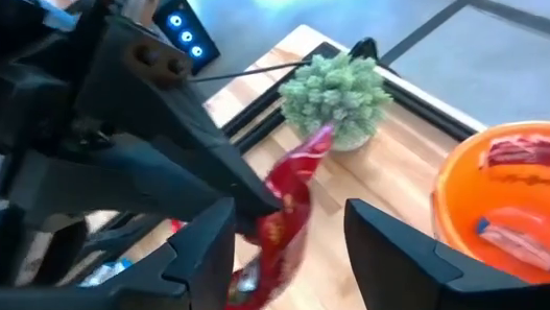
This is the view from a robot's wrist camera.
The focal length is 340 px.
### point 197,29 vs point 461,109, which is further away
point 197,29

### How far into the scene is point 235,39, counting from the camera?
approximately 229 cm

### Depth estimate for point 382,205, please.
approximately 48 cm

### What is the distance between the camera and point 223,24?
approximately 245 cm

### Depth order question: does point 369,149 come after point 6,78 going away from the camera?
yes

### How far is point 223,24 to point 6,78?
approximately 254 cm

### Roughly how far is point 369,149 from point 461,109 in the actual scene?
approximately 111 cm

